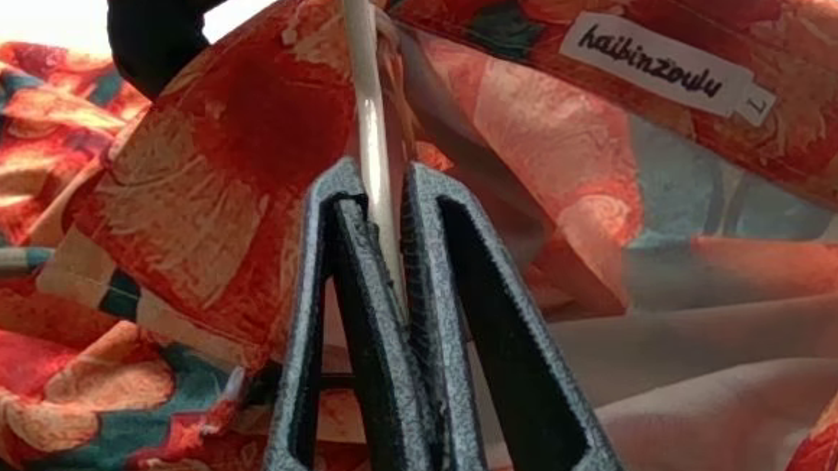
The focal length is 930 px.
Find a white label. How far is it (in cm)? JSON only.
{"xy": [689, 77], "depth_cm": 23.4}
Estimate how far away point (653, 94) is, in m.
0.236
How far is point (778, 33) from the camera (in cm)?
22.6
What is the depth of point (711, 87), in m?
0.233
